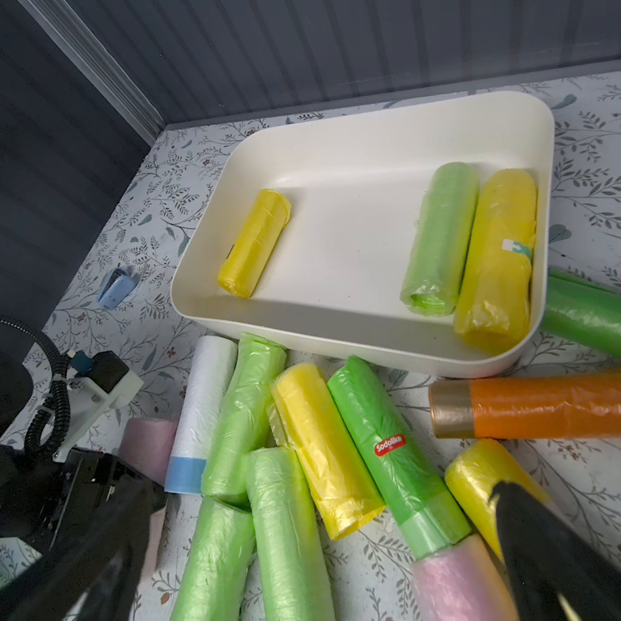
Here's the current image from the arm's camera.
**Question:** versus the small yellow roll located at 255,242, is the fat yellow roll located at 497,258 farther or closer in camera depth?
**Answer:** Closer.

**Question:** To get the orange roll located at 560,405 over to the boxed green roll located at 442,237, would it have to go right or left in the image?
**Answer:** Left.

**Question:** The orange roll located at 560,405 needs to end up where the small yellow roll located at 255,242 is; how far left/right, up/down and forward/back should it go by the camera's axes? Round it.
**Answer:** 25 cm left / 14 cm up / 18 cm forward.

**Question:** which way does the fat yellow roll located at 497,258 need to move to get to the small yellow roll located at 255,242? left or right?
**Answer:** Left.

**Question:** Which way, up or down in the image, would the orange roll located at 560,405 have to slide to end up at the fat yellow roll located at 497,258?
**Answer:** Up.

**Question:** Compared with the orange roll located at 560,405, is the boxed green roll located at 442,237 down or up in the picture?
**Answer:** Up.

